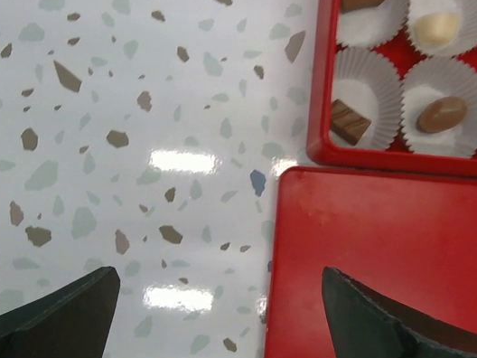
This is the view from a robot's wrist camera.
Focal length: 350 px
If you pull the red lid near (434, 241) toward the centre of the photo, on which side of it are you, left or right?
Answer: left
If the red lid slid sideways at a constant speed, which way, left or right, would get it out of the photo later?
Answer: left
